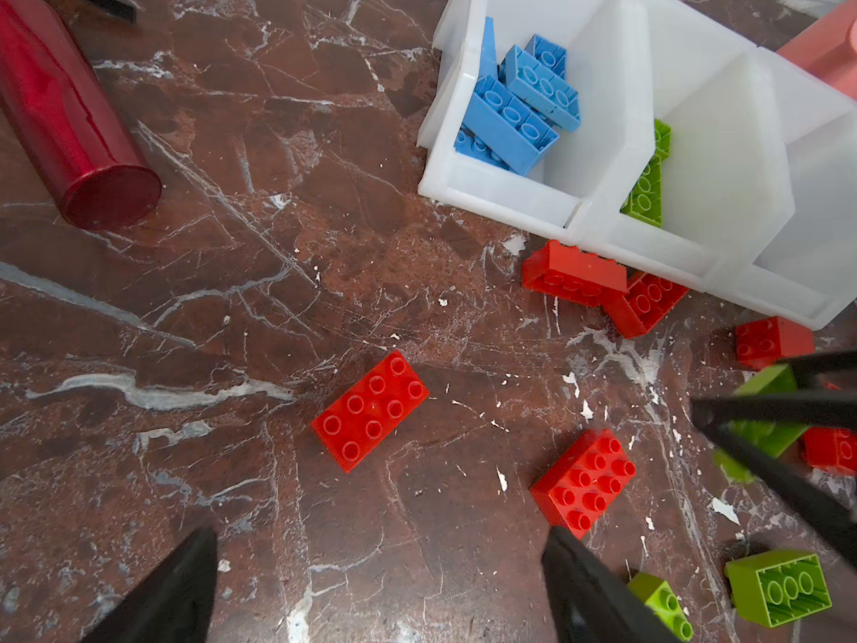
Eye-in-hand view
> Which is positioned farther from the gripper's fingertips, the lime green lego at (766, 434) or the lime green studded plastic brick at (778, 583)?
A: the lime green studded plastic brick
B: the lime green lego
A
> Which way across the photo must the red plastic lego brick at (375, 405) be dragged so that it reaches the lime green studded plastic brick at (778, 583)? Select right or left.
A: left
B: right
B
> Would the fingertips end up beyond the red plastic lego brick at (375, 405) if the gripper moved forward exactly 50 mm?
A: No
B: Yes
A
